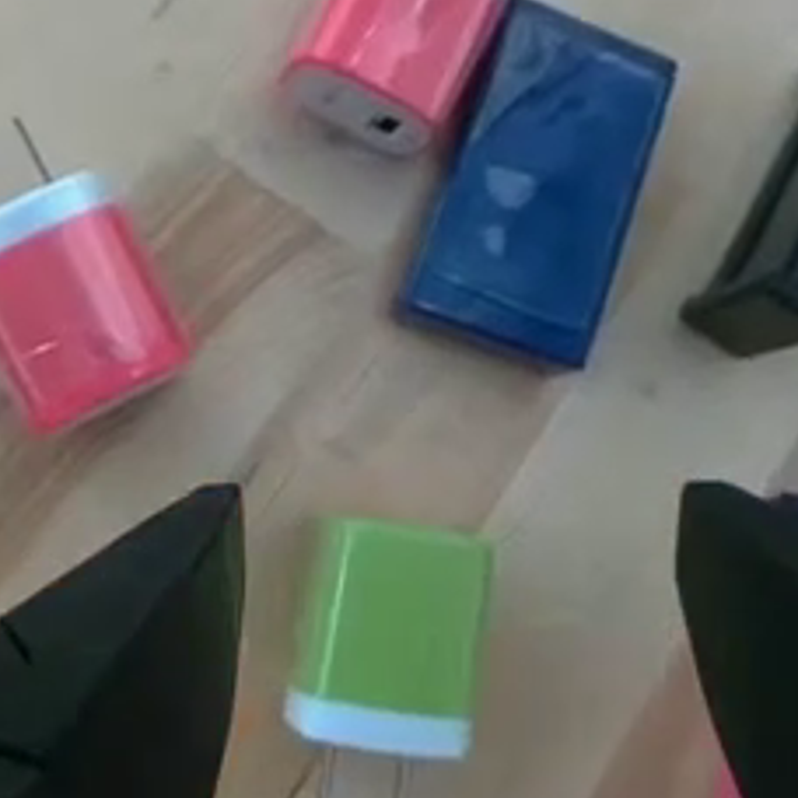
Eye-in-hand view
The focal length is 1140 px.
Input: What's the navy block at (509, 281)'s width? [cm]
Output: about 3cm
Input: How far into the scene is the pink charger at (50, 264), counting from the camera? [cm]
Output: about 17cm
Input: How long is it, the navy block at (509, 281)? [cm]
Output: about 6cm
Input: Tell me the distance from the camera to the navy block at (509, 281). [cm]
Output: about 19cm
